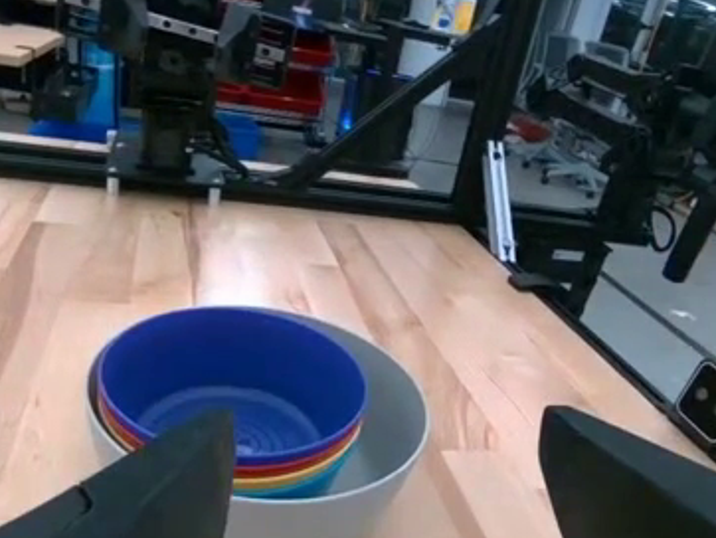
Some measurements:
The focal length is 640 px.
Prompt: How far forward, along the gripper's axis, is the light blue bowl @ (333, 469) from the tips of the jaws?
Response: around 14.3 cm

Prompt: Along the line the hand is pointing, how far ahead of the fingertips does the dark blue plastic bowl @ (230, 370) lie?
Response: around 21.5 cm

Prompt: In the wrist camera's image, what's the vertical gap between the yellow bowl @ (275, 479) and the gripper's pointing direction?
Response: down: 8.8 cm

Prompt: How far above or below the gripper's pointing line does the light blue bowl @ (333, 469) sit in the in-hand camera?
Response: down: 9.7 cm

Prompt: can u tell if the dark blue plastic bowl @ (230, 370) is left or right of gripper
Response: left

